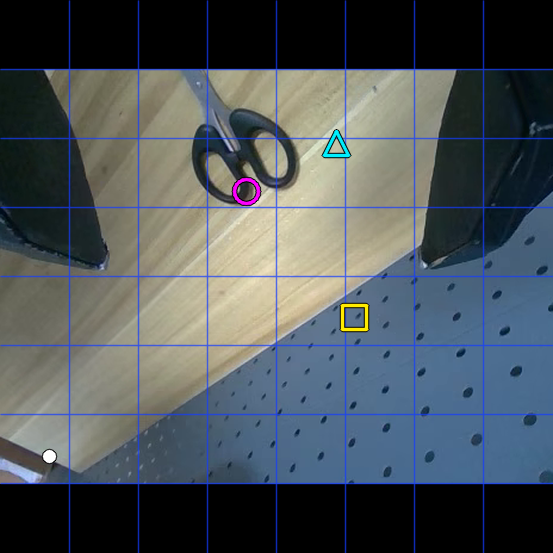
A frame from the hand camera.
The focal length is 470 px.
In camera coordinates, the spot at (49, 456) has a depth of 24 in.
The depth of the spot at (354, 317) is 13 in.
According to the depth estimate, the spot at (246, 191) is 12 in from the camera.
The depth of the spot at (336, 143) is 11 in.
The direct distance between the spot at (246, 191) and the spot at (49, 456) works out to 19 in.
